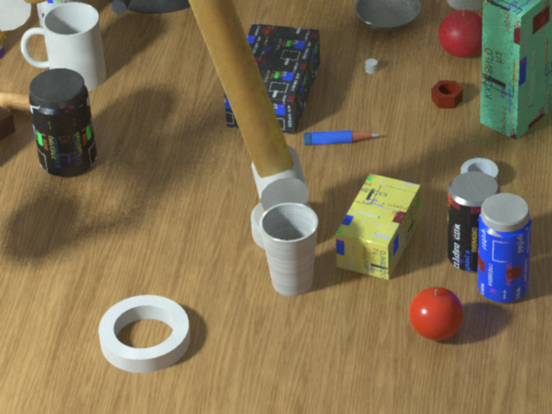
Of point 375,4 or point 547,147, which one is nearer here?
point 547,147

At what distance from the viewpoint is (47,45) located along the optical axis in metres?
2.884

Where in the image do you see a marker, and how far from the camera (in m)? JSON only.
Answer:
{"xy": [335, 137], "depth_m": 2.790}

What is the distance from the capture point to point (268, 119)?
251.3cm

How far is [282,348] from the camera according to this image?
2.515 meters

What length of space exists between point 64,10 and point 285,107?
0.369 m

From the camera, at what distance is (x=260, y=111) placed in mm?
2499

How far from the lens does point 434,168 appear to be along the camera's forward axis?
2.753 meters

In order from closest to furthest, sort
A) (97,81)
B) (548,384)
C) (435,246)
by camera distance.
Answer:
(548,384)
(435,246)
(97,81)

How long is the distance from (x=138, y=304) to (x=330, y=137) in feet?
1.344

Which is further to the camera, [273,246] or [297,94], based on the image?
[297,94]

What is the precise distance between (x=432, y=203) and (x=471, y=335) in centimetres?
25.1

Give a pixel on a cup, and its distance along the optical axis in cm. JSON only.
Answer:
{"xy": [290, 247], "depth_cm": 251.1}

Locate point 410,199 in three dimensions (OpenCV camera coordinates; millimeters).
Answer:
(174, -10, 2618)

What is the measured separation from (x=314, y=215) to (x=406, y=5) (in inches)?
23.21

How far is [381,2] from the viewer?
9.935 ft

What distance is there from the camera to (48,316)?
2.578m

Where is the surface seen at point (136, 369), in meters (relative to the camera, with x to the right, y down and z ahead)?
(-0.172, 0.201, 2.492)

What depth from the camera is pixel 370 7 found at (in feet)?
9.912
